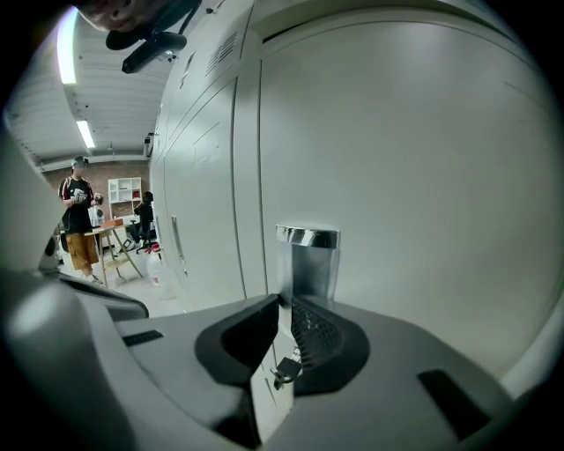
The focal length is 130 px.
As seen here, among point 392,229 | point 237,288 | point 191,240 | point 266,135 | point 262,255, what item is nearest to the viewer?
point 392,229

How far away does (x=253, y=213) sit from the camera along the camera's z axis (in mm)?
97

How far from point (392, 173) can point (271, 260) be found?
89 mm

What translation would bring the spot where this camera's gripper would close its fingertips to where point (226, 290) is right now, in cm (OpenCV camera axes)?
(-6.3, 2.5, 4.0)

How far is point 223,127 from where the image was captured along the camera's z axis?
3.94 inches

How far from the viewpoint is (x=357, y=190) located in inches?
2.23

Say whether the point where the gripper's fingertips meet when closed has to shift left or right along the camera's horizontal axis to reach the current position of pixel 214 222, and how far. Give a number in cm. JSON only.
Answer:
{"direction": "left", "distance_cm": 6.5}

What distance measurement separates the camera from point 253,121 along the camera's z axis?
0.082 m

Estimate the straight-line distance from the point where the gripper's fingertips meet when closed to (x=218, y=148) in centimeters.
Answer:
13.8

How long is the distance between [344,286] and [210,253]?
5.85 inches

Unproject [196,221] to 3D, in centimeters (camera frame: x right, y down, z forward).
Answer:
(-11.6, -0.6, 15.8)

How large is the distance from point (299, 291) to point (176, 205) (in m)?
0.247

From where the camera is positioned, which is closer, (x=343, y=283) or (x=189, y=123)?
(x=343, y=283)

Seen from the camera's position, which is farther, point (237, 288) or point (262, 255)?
point (237, 288)

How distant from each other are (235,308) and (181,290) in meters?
0.431

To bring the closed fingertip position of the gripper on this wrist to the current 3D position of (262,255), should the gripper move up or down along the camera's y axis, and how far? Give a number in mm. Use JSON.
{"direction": "up", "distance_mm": 30}

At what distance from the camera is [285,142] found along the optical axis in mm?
72

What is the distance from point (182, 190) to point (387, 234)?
24.4 cm

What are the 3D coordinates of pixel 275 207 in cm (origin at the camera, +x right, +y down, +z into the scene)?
(-0.5, -1.2, 8.5)

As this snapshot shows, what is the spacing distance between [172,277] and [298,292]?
56.3 cm

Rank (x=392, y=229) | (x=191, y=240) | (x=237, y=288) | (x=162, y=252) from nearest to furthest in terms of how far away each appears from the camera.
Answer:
(x=392, y=229)
(x=237, y=288)
(x=191, y=240)
(x=162, y=252)

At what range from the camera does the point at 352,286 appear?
0.064m

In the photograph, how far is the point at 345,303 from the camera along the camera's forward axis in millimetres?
78

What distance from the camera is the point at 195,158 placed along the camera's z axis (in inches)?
5.40

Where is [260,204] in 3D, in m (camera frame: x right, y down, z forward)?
(-0.017, -0.015, 0.093)

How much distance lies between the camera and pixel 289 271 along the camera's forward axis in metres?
0.101

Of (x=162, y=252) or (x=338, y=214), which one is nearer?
(x=338, y=214)
